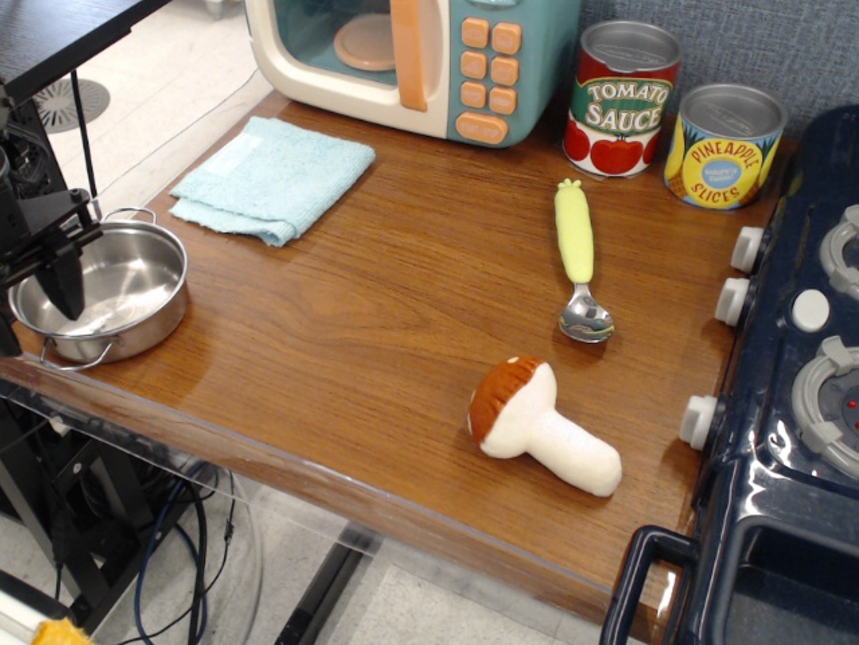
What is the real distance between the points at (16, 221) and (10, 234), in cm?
0.8
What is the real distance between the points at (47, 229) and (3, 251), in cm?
2.5
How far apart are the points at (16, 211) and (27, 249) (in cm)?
3.7
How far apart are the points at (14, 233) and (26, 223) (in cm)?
0.8
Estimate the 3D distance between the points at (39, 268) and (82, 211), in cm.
3.7
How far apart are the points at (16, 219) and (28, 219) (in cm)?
1.9
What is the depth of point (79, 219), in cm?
43.4
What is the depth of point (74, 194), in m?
0.43
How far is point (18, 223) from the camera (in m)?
0.40
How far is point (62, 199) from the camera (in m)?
0.42
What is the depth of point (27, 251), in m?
0.42
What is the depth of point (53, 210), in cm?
41.7
